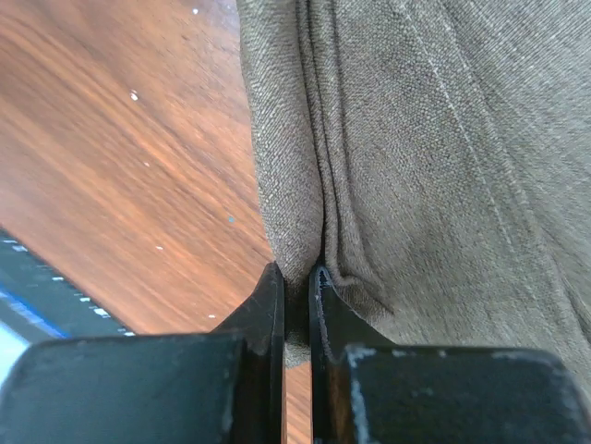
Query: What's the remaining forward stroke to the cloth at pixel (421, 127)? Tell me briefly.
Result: Approximately 1.7 cm.
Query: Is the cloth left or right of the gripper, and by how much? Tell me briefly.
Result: Approximately 3.9 cm to the right.
